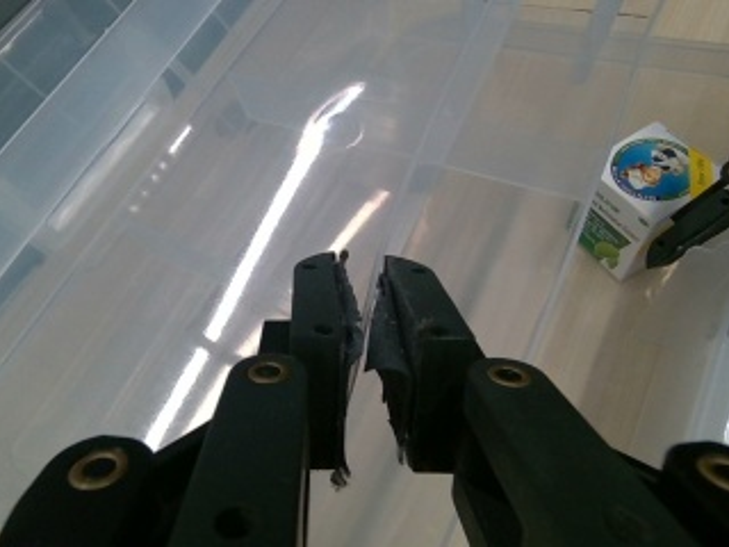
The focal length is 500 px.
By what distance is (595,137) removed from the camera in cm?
35.2

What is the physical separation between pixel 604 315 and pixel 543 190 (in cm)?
9.4

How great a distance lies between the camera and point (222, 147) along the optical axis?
0.42m

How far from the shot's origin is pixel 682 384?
0.27 metres

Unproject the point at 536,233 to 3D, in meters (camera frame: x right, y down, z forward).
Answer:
(0.108, -0.025, 0.325)

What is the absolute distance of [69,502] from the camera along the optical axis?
5.0 centimetres

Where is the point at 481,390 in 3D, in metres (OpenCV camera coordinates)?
(0.017, 0.017, 0.073)

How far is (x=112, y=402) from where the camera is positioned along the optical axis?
0.32 meters

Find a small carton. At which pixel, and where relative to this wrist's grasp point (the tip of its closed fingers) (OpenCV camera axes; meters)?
(639, 190), offset (0.133, -0.048, 0.138)

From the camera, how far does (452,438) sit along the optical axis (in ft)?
0.27

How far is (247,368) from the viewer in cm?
7.3

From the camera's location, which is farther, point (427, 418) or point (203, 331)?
point (203, 331)

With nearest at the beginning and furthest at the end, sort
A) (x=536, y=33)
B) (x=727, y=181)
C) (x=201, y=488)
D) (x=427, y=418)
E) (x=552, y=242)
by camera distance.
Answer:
(x=201, y=488) < (x=427, y=418) < (x=727, y=181) < (x=552, y=242) < (x=536, y=33)

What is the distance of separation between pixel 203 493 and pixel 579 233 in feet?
0.95

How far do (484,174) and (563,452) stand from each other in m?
0.31

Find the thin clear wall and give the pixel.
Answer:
(472, 92)

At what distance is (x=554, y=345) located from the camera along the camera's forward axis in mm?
290

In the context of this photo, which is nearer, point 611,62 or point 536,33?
point 611,62

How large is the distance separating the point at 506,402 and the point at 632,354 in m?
0.25
